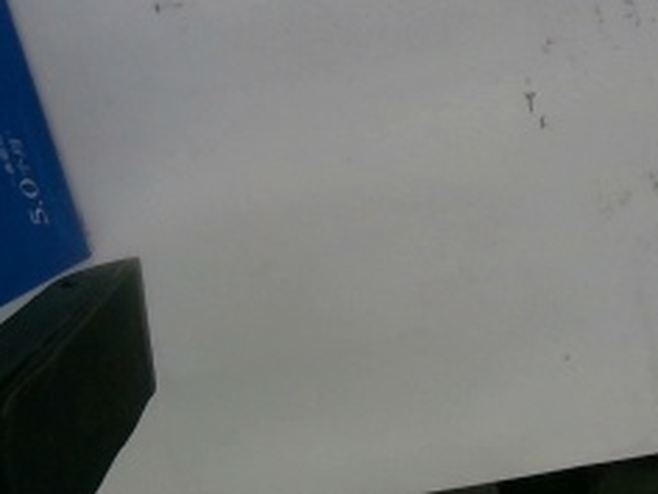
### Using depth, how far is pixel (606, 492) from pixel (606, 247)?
approx 274 millimeters

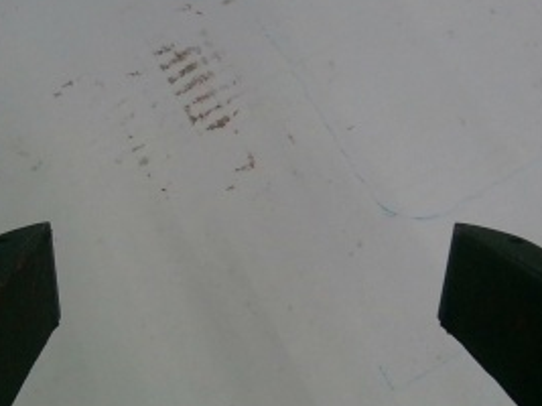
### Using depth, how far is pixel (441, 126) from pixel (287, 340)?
approx 172 millimeters

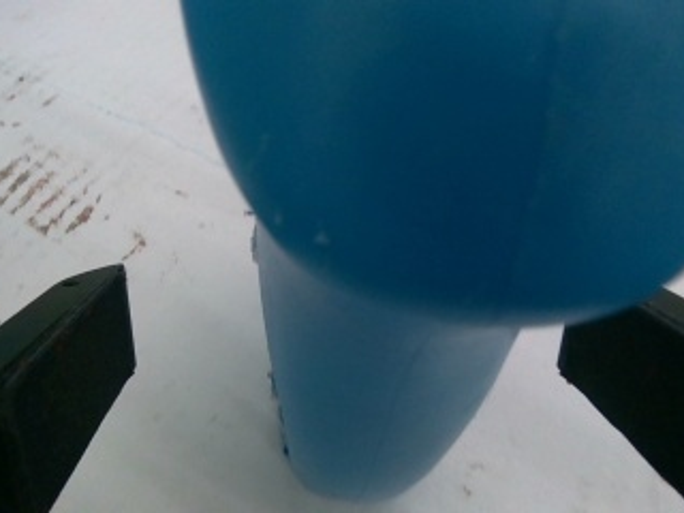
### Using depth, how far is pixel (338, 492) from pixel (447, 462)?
approx 39 millimeters

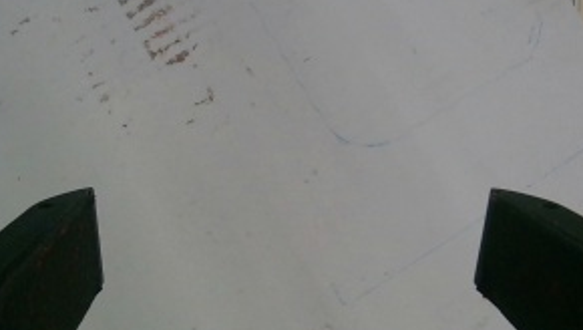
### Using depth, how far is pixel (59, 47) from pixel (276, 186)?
approx 169 millimeters

